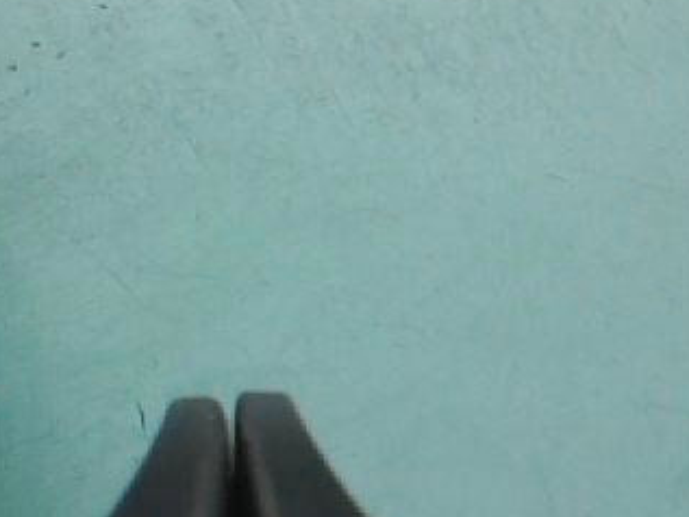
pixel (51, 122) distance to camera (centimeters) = 33.0
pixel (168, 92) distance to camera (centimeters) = 34.2
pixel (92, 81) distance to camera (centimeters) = 34.2
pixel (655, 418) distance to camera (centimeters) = 29.6
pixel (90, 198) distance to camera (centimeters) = 31.5
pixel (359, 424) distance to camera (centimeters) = 28.4
